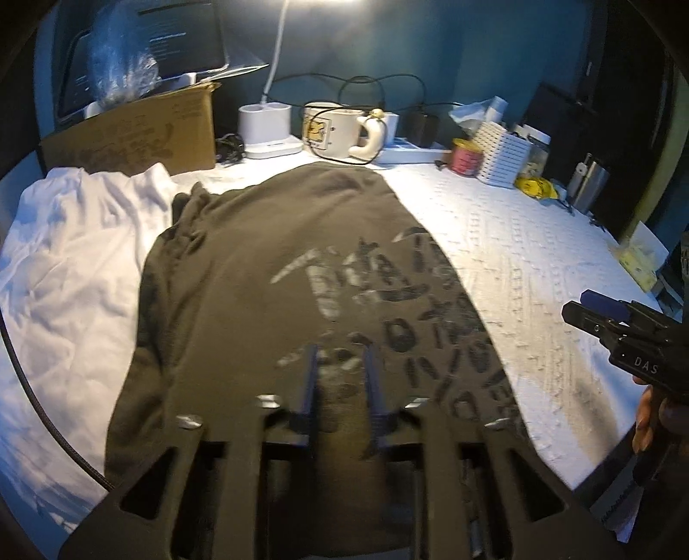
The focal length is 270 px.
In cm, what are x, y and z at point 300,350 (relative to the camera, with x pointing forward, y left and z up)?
(13.8, 2.3, -3.5)

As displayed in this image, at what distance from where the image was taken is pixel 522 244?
30.9 centimetres

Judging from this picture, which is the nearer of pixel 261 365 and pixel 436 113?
pixel 261 365

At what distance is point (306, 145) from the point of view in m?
0.40

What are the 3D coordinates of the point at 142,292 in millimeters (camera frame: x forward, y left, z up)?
(140, 133, -5)

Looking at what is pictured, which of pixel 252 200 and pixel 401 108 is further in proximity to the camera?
pixel 401 108

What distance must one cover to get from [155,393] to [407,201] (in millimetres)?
332

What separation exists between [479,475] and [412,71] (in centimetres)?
51.6

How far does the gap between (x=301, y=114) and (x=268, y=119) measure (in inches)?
2.62

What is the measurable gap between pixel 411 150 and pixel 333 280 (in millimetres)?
350

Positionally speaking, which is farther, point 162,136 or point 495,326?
point 162,136

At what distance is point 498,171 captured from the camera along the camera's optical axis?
1.362ft

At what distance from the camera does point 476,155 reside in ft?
1.33

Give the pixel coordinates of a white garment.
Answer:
(65, 259)

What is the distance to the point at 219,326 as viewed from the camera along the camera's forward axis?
0.14m

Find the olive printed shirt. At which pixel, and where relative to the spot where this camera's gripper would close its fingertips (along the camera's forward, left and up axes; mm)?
(276, 267), offset (53, 47, 47)

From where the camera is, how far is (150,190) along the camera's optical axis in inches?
8.36

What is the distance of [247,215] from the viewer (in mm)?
229

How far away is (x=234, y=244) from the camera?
19.8 centimetres
